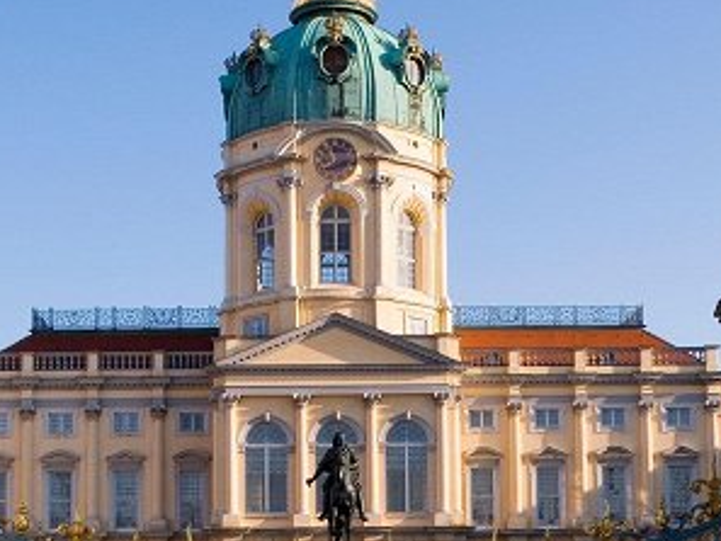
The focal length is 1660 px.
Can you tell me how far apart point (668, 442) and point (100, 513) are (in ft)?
74.7

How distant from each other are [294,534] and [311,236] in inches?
459

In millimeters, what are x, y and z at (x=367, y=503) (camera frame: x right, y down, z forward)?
(281, 8881, 62803)

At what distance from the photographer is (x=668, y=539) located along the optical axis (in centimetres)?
938

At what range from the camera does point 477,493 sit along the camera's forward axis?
65604mm

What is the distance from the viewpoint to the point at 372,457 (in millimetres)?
62622

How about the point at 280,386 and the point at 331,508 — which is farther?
the point at 280,386

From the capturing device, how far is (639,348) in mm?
66987

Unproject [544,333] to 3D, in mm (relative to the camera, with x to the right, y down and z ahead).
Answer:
(7873, 2711, 71010)

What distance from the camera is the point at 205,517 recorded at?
213 ft

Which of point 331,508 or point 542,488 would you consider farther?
point 542,488

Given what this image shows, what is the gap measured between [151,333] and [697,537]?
63146 millimetres

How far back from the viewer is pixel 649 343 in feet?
226

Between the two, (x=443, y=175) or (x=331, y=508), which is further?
(x=443, y=175)

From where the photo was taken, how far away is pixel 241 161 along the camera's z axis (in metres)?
65.1

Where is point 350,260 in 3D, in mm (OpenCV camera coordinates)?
(-384, -364, 65012)

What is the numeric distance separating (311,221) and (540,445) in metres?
12.6

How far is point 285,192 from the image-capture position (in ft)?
210

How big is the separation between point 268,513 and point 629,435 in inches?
580

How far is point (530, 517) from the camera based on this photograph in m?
65.3

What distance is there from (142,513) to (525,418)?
1576 centimetres
